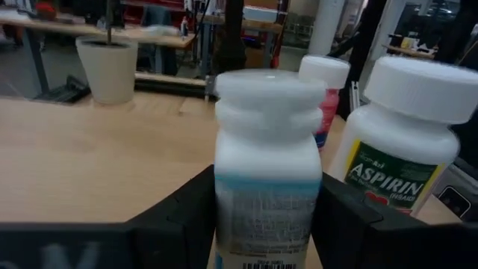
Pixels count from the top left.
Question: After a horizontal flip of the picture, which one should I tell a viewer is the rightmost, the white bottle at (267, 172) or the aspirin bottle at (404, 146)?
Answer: the white bottle

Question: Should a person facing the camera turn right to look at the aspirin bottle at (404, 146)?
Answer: no

